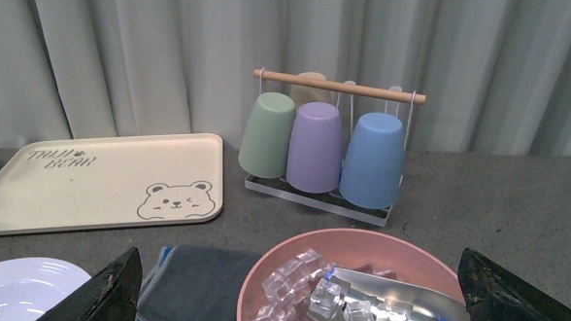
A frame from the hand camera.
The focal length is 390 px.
The lateral offset of the metal scoop seen at 438,316 from the gripper fingertips is 0.13m to the right.
Aligning the fingers with the metal scoop seen at 438,316, as seen in the wrist camera, takes a vertical move of 0.18m down.
Projected onto the approach axis, the distance from the fingertips to the metal scoop seen at 438,316 comes to 0.13m.
